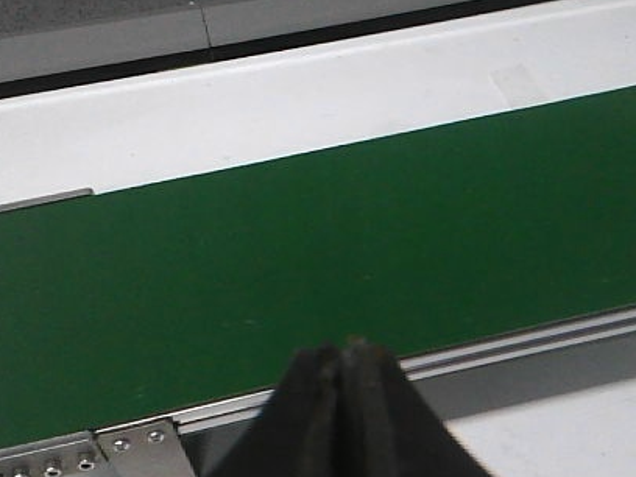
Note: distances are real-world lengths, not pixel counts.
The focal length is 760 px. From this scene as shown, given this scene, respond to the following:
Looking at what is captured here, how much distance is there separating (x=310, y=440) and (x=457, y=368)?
0.29m

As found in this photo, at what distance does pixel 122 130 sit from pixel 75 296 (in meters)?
0.22

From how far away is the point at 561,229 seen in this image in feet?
1.29

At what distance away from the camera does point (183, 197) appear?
0.43 metres

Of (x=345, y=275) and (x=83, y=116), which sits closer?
(x=345, y=275)

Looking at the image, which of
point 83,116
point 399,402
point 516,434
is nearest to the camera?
point 399,402

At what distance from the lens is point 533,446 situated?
1.290ft

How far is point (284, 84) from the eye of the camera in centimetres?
60.0

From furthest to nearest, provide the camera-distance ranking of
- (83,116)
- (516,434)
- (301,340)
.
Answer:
(83,116)
(516,434)
(301,340)

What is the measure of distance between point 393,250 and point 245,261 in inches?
3.05

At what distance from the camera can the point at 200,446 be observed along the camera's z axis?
1.336ft

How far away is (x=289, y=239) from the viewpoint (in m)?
0.41

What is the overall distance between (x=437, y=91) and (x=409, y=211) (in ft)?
0.66

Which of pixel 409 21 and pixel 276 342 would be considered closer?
pixel 276 342

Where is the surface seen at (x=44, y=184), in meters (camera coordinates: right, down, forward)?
(-0.194, -0.038, 0.550)

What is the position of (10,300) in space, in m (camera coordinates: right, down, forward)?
(-0.156, 0.031, 0.396)

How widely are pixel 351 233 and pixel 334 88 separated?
0.723 feet

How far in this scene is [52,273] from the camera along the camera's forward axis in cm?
40.6

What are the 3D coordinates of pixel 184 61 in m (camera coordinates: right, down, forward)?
(-0.109, -0.145, 0.628)

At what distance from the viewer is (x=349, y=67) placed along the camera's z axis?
608mm

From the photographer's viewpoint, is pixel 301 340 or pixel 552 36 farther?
pixel 552 36

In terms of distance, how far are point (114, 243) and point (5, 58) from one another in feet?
0.87

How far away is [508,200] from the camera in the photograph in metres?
0.41
